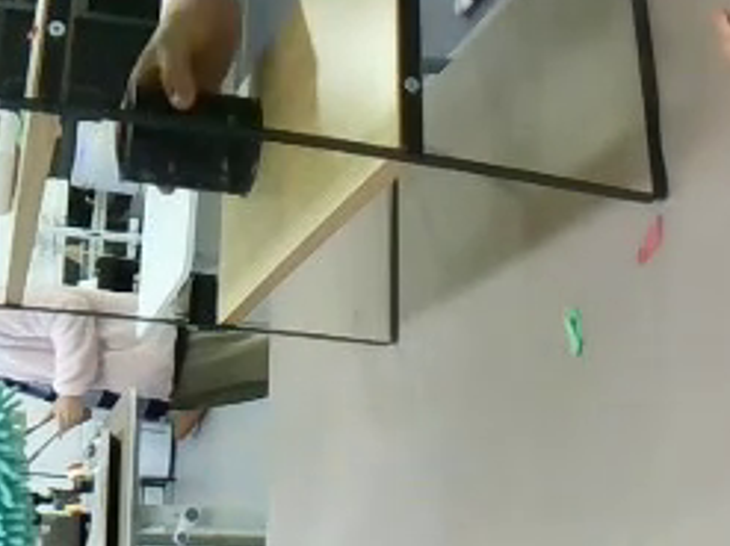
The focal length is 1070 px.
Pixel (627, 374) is 0.0 cm above the work surface.
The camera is 35.3 cm above the work surface.
